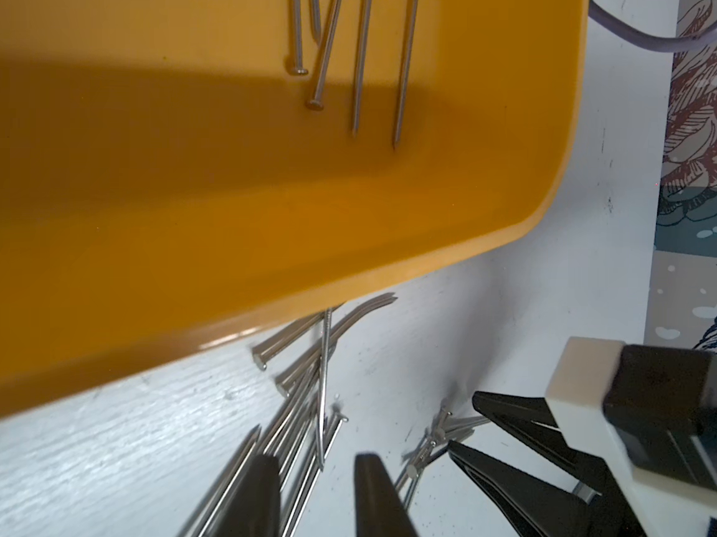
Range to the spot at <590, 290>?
42.6 cm.
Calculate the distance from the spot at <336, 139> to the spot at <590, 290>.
35.4 cm.
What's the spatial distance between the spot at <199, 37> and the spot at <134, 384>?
10.1 cm.
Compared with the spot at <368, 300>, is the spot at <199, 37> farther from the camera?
No.
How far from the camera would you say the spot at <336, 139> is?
16.4 cm.
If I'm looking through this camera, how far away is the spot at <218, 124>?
12.8 cm.
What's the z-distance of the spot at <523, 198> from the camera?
15.9 cm.
